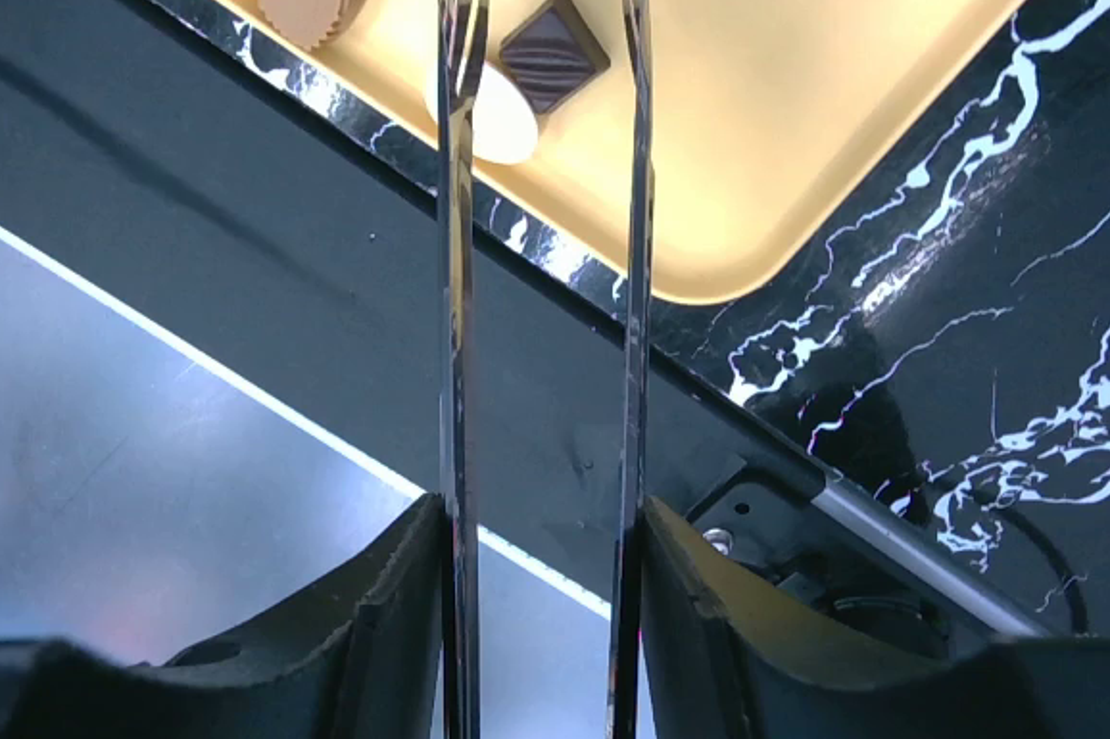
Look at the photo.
[INFO] estimated depth of the chocolate at (552, 54): 22.6 centimetres
[INFO] the chocolate at (552, 54) width across: 2.6 centimetres
